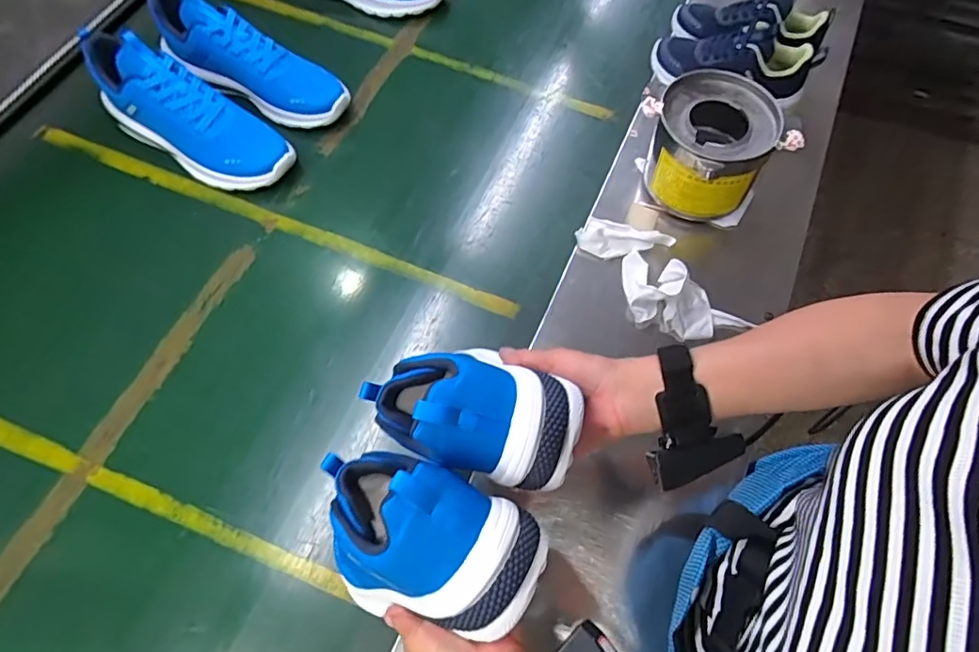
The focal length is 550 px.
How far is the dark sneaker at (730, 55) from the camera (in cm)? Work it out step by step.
Edge pixels: (654, 44), (810, 71)
Actual size across the view ≈ 21.2 cm
Size in pixels = sqrt((810 - 654)^2 + (71 - 44)^2) = 158 px
Depth = focal length * actual size / size in pixels = 550 * 21.2 / 158 = 73.8 cm
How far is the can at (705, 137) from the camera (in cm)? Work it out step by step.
Edge pixels: (710, 69), (710, 221)
Actual size across the view ≈ 19.1 cm
Size in pixels = 221 - 69 = 152 px
Depth = focal length * actual size / size in pixels = 550 * 19.1 / 152 = 69.1 cm
